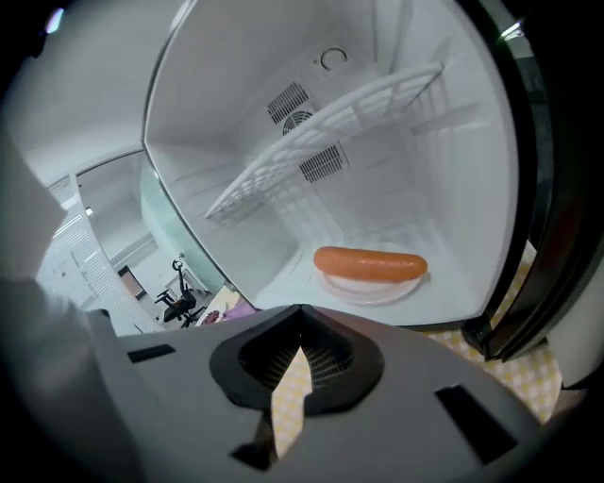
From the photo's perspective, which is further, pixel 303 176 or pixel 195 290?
pixel 195 290

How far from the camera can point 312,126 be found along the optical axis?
0.094 metres

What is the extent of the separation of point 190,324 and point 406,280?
105.75 inches

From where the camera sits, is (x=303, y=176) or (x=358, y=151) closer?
(x=358, y=151)

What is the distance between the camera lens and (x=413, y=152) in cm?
18.2

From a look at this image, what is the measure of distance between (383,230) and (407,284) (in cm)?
14.3

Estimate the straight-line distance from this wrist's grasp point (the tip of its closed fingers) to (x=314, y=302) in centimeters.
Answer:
12.2

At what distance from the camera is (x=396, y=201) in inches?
9.43

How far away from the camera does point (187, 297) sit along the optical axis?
5.824 feet

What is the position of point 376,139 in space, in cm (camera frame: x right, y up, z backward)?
(12.7, 17.1, -20.2)

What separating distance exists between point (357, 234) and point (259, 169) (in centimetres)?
24.8

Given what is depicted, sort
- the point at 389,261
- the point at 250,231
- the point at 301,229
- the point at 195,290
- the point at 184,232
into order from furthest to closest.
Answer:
the point at 195,290, the point at 184,232, the point at 301,229, the point at 250,231, the point at 389,261

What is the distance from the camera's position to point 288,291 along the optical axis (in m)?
0.271

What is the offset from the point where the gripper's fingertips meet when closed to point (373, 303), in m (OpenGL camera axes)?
(0.099, -0.033, -0.059)

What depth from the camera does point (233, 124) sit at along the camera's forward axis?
254mm

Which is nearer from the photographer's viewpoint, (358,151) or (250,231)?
(358,151)

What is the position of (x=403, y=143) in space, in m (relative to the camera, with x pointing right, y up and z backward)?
(0.170, 0.158, -0.185)

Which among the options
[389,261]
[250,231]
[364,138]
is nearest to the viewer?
[389,261]

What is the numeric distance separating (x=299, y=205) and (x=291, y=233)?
9.0 cm

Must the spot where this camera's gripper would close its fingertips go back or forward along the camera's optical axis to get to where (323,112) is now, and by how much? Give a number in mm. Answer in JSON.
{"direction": "back", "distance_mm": 26}

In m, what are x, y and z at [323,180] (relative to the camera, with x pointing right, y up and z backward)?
(0.043, 0.118, -0.282)

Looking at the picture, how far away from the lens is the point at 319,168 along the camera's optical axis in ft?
0.893

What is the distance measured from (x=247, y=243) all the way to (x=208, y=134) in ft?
0.854

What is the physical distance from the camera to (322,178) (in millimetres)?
281

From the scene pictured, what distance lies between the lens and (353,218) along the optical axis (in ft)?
0.973

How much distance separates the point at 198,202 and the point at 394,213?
374 mm

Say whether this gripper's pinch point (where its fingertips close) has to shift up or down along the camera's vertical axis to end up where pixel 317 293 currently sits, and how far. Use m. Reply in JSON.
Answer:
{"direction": "down", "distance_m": 0.042}
